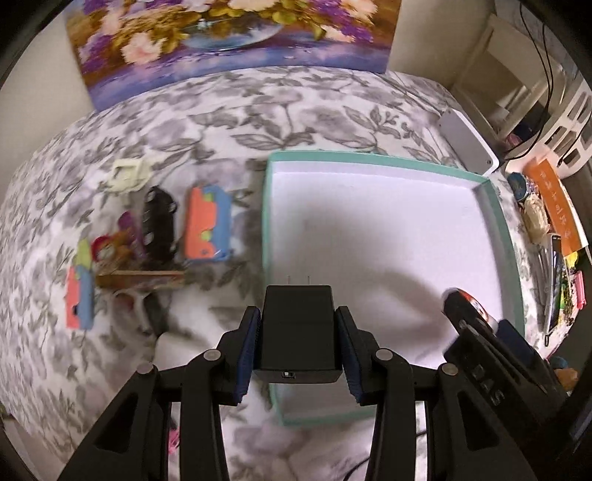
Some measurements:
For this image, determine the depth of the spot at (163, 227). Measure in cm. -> 17.8 centimetres
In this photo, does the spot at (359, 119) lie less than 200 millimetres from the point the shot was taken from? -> Nope
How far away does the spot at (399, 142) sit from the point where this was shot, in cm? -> 25.1 centimetres
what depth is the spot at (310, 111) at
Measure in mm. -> 255 millimetres
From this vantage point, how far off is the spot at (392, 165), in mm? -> 212 millimetres
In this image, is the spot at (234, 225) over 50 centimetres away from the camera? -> Nope
